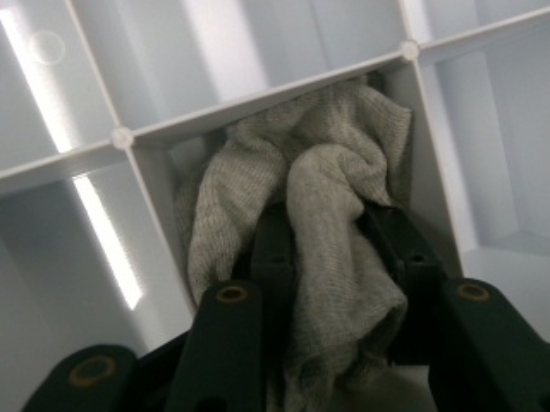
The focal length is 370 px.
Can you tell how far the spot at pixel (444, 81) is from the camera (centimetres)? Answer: About 12.9 centimetres.
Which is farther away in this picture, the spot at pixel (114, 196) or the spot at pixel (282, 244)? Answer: The spot at pixel (114, 196).
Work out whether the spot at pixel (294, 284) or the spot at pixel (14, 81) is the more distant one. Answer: The spot at pixel (14, 81).
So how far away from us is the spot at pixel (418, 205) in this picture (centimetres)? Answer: About 7.8 centimetres.
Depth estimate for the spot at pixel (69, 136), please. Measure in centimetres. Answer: About 11.7 centimetres.
